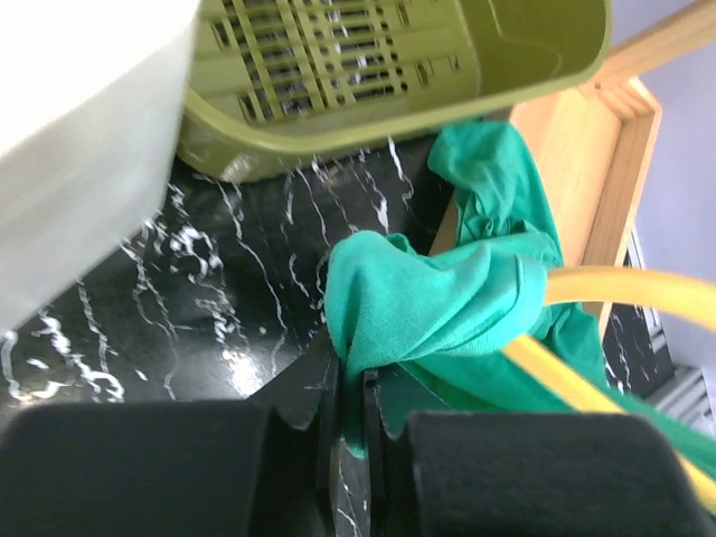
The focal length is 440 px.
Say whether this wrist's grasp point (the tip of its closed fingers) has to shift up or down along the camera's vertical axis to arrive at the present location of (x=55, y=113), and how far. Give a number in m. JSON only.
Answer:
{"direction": "up", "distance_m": 0.057}

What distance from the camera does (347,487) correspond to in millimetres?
420

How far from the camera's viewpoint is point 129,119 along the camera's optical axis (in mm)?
141

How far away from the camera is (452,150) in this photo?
47.6 centimetres

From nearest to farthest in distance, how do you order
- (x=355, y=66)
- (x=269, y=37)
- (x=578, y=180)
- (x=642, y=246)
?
(x=269, y=37) → (x=355, y=66) → (x=578, y=180) → (x=642, y=246)

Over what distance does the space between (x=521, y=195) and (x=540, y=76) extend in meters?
0.13

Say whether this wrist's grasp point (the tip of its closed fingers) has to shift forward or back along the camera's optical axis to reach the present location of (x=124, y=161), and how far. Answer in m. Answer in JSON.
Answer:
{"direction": "forward", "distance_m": 0.027}

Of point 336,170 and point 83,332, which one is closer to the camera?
point 83,332

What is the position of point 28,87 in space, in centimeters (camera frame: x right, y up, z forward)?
(-7.7, 4.3, 10.1)

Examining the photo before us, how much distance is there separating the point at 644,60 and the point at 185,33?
585 millimetres

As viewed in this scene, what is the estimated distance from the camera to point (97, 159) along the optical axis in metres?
0.15

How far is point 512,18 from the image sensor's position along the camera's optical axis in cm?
43.7

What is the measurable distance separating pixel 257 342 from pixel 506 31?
1.311 ft

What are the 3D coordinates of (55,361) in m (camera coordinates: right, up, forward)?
(-0.227, -0.067, 0.321)

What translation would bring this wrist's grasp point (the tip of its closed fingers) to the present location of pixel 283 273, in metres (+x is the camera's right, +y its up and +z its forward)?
(-0.068, 0.018, 0.254)

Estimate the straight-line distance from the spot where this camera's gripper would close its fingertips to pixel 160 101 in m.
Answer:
0.10

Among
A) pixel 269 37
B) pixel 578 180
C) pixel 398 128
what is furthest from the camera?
pixel 578 180

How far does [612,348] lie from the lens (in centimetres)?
60.8

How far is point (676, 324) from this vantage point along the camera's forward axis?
693 millimetres

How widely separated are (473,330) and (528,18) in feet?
1.42

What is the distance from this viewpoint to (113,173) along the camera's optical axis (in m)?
0.18

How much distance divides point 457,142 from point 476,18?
0.13 metres

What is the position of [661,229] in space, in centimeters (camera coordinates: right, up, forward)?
(48.5, 6.9, 69.2)

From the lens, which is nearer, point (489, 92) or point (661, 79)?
point (489, 92)

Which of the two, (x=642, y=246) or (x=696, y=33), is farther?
(x=642, y=246)

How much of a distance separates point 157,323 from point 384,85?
0.31 meters

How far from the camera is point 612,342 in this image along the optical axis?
0.61 meters
